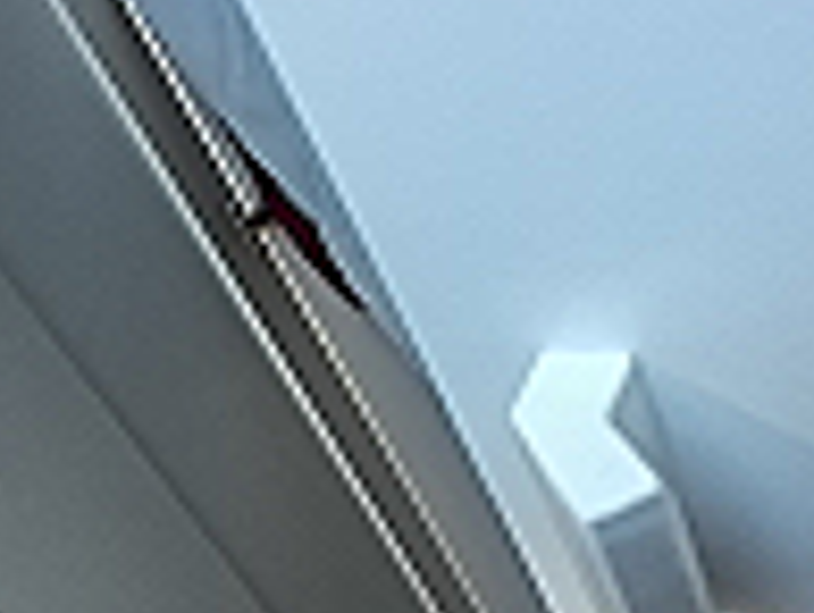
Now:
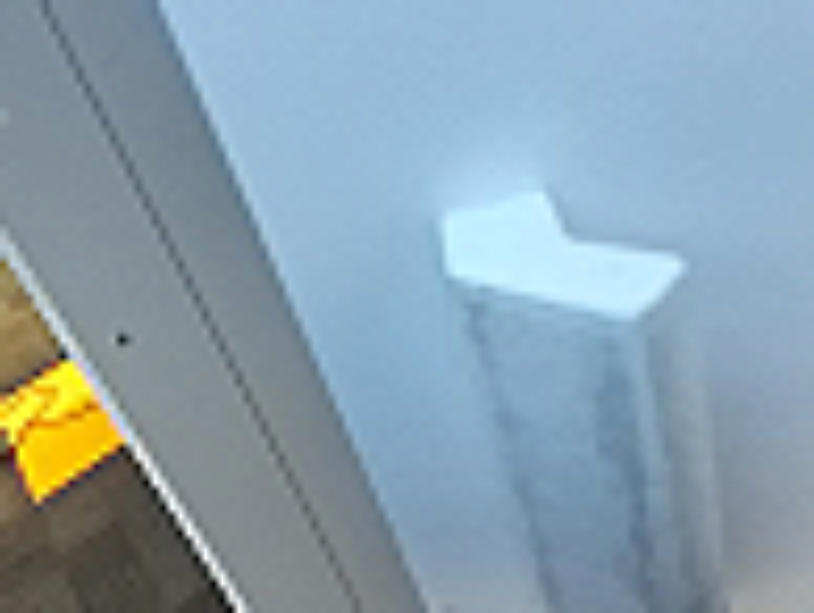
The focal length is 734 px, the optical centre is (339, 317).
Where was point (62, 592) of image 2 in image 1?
out of view
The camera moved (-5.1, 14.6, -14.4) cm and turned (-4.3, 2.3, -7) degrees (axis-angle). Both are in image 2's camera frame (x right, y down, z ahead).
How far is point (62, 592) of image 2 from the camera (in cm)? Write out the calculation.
Same point in image 1: out of view, so can't triangulate
Estimated depth ~ 157.9 cm
